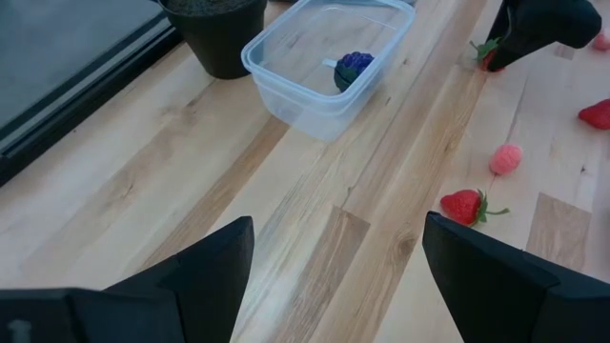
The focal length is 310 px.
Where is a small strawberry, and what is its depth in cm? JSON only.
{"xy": [464, 204], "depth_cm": 27.6}
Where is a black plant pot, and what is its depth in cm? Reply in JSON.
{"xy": [216, 34], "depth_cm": 33.2}
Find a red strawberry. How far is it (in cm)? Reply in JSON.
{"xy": [594, 114], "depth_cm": 33.9}
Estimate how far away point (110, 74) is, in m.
0.39
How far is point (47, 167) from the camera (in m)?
0.34
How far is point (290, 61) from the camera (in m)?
0.42
